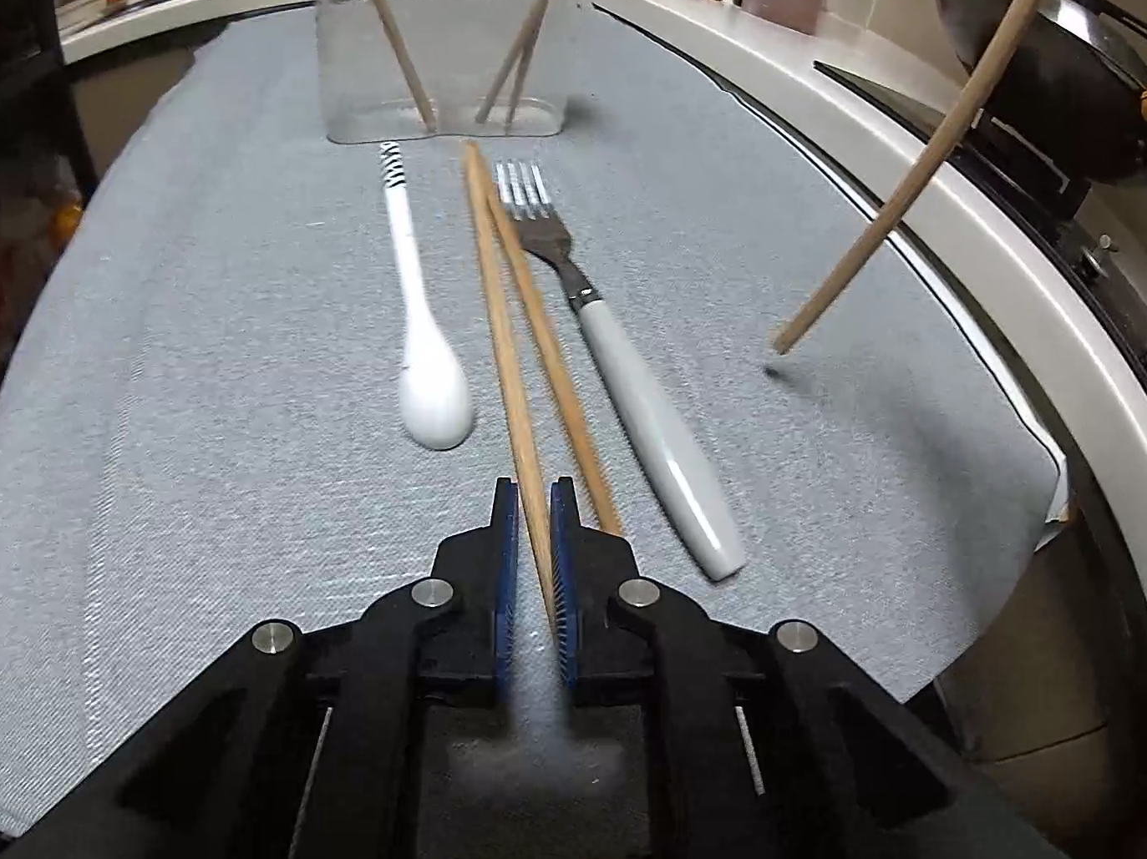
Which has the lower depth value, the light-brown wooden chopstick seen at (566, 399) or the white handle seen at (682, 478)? the white handle
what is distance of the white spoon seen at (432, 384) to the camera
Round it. roughly 14 centimeters
